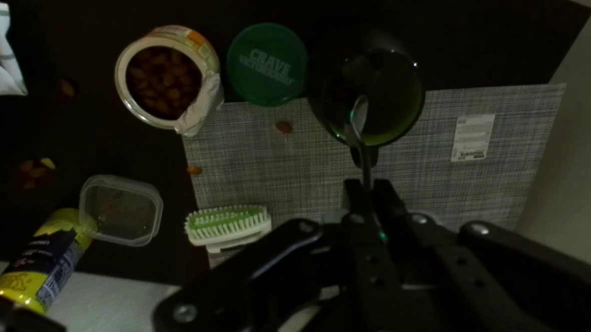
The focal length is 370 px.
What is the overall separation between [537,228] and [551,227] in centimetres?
2.2

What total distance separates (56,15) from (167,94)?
0.422ft

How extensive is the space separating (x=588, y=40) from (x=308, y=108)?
0.310 metres

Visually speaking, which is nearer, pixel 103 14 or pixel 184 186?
pixel 103 14

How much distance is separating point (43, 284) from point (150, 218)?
4.80 inches

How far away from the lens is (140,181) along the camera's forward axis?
17.66 inches

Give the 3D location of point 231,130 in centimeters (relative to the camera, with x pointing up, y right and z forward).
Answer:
(4.0, -7.3, 42.1)

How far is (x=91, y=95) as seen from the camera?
394 millimetres

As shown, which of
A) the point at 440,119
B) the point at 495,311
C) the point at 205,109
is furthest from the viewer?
the point at 440,119

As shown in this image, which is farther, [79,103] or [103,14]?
[79,103]

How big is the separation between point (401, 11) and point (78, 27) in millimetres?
319

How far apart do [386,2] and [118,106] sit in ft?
0.991

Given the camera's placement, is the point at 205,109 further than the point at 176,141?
No

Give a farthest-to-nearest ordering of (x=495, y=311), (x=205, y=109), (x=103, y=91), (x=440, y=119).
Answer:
1. (x=440, y=119)
2. (x=103, y=91)
3. (x=205, y=109)
4. (x=495, y=311)

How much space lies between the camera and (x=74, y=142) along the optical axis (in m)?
0.420

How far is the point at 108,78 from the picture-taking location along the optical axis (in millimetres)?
387

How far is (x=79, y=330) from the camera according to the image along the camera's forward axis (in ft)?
1.597

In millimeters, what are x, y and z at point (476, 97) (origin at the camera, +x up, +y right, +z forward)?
(78, 207, 418)

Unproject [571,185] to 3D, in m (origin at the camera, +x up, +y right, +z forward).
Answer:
(-0.025, 0.351, 0.464)

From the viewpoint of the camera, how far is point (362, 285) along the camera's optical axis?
8.7 centimetres

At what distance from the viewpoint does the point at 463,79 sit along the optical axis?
40.7cm

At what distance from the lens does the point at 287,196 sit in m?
0.471

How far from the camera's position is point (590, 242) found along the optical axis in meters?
0.434
